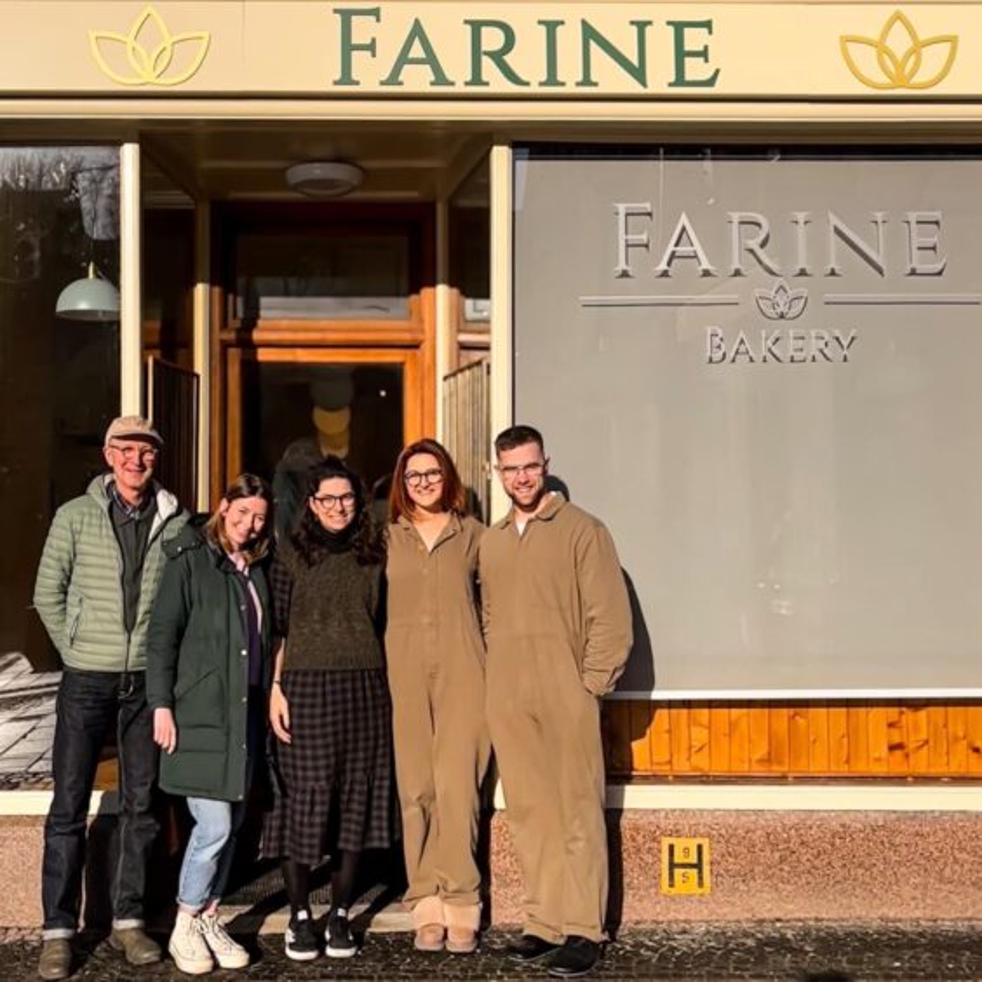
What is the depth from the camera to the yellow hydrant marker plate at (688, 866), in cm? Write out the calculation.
Edge pixels: (685, 837), (685, 895)
Physical size across the view ≈ 23.2 cm
Size in pixels = 895 − 837 = 58 px
Focal length ≈ 1240 px
Depth = focal length × physical size ÷ size in pixels = 1240 × 23.2 ÷ 58 = 496.0 cm
